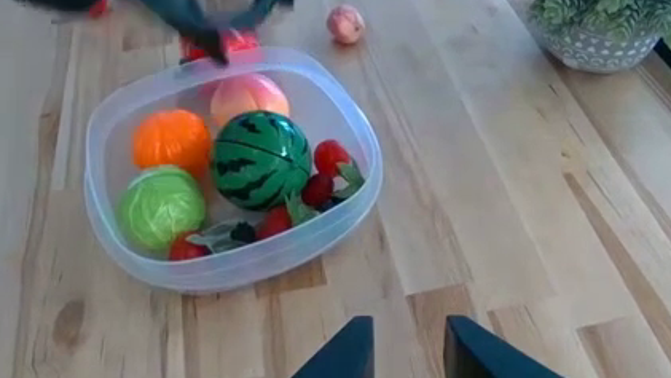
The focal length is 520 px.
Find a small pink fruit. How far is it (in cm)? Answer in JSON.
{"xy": [345, 23], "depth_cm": 44.0}
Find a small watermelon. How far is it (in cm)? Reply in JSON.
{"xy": [263, 150], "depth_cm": 29.4}
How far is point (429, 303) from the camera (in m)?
0.311
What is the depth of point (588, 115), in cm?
40.7
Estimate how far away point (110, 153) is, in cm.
32.9
